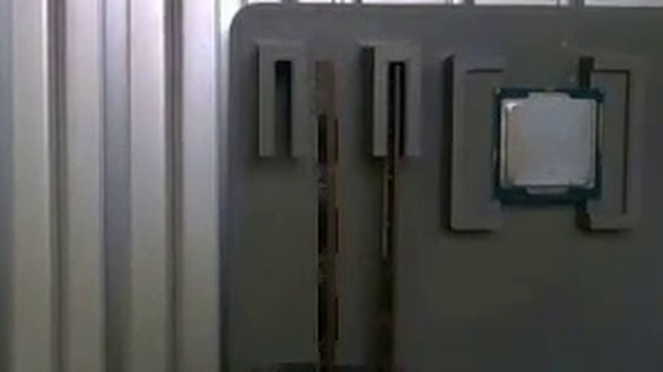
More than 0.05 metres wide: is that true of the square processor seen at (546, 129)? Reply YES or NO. NO
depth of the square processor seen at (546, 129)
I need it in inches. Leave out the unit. 11.4
